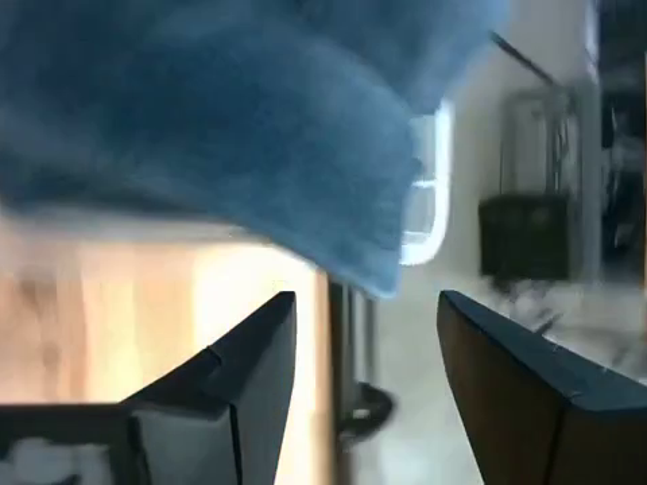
Question: Let me know the depth of the surface at (225, 294).
Options: 1.1ft | 0.3ft | 0.6ft
Answer: 1.1ft

Question: Tell me how far it is between the surface at (481, 175) and the surface at (510, 315).
Options: 6.8ft | 14.3ft | 3.2ft | 30.2ft
Answer: 3.2ft

Question: What depth does the camera see the surface at (592, 136) at?
Options: 8.2ft | 4.2ft
Answer: 8.2ft

Question: Is the surface at (549, 57) in front of the surface at (626, 150), as seen from the camera?
Options: Yes | No
Answer: No

Question: Looking at this photo, what's the depth of the surface at (481, 175)?
Options: 8.5ft | 4.8ft
Answer: 8.5ft

Question: What is the distance between the camera and the surface at (510, 315)?
Options: 9.5ft | 51.4ft | 29.3ft | 16.6ft
Answer: 9.5ft

